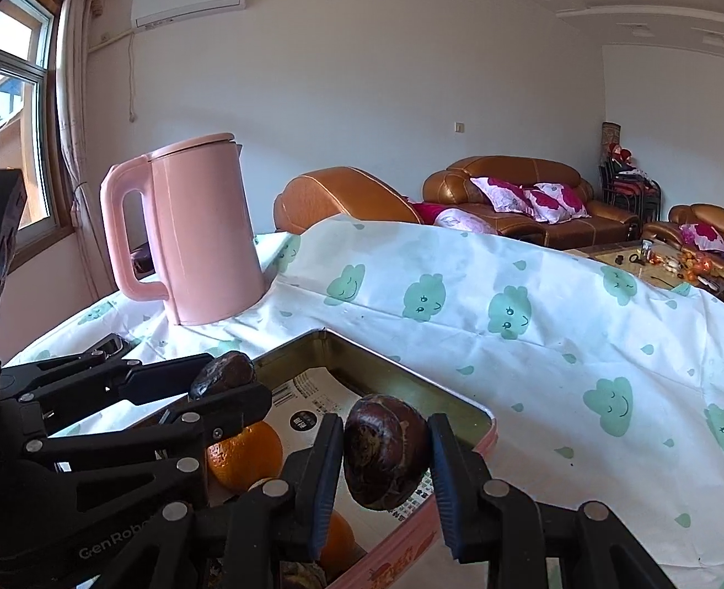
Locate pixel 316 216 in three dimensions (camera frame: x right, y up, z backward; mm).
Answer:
(-196, 341, -1434)

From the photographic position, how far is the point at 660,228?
7.290 feet

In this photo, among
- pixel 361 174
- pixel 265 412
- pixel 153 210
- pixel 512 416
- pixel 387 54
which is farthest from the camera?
pixel 387 54

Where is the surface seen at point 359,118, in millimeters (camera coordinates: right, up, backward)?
(-33, 1315, -2289)

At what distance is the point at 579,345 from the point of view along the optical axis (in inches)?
10.44

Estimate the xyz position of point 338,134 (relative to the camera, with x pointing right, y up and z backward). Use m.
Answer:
(-0.183, 1.168, -2.277)

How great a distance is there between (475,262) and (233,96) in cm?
226.2

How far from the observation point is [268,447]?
16.9 cm

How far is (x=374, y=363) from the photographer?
0.714 ft

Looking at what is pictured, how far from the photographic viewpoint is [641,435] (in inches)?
6.40

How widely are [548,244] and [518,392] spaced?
2.22 metres

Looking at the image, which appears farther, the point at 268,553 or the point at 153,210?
the point at 153,210

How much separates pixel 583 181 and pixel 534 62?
141.2 cm

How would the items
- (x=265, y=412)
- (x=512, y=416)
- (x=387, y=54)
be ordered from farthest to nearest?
(x=387, y=54)
(x=512, y=416)
(x=265, y=412)

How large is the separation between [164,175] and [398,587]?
40.4 centimetres

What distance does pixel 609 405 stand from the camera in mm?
198

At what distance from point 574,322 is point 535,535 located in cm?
28.8

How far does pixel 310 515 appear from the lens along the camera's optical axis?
0.06 metres

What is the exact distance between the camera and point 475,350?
0.28m

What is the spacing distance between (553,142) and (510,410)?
3.83 metres

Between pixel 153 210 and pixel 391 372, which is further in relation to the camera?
pixel 153 210

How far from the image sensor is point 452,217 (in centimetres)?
139.3

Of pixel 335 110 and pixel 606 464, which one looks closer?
pixel 606 464
